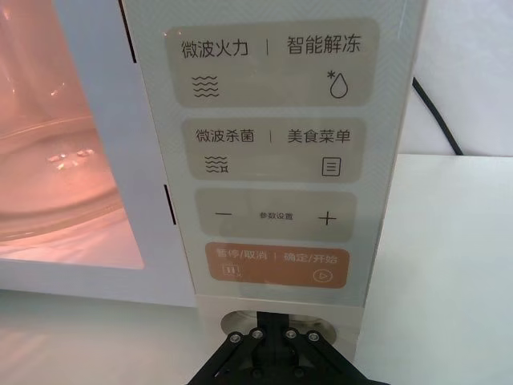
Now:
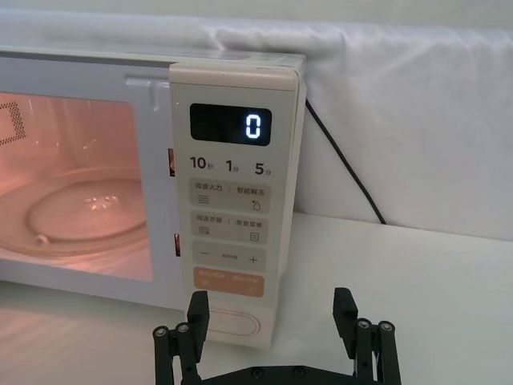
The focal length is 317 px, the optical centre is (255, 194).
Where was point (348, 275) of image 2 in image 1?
[438, 229]
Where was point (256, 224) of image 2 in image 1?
[337, 134]
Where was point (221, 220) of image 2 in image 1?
[253, 137]
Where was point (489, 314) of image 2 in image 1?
out of view
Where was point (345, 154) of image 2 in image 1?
hidden
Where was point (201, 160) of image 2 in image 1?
out of view
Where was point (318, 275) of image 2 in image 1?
[394, 233]
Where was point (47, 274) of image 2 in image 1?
out of view
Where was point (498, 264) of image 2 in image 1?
out of view
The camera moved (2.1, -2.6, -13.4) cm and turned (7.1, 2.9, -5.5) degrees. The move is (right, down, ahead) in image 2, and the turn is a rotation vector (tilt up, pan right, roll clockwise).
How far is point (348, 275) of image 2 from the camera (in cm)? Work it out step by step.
In image 1: (438, 229)
Lens distortion: small
Corrected for the turn = (438, 229) rotated by (-7.1, -2.9, 5.5) degrees = (415, 285)
Disparity in x = 415 - 348 = 67 px
Pixels from centre = 415 - 255 = 160 px
Depth = (focal length * move right - pixels from centre * move ahead) / disparity = (317 * 2.1 - 160 * (-13.4)) / 67 = (665.7 - (-2144)) / 67 = 2809.7 / 67 = 41.9 cm
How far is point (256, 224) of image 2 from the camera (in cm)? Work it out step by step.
In image 1: (337, 134)
Lens distortion: small
Corrected for the turn = (337, 134) rotated by (-7.1, -2.9, 5.5) degrees = (322, 181)
Disparity in x = 322 - 256 = 66 px
Pixels from centre = 322 - 255 = 67 px
Depth = (focal length * move right - pixels from centre * move ahead) / disparity = (317 * 2.1 - 67 * (-13.4)) / 66 = (665.7 - (-897.8)) / 66 = 1563.5 / 66 = 23.7 cm
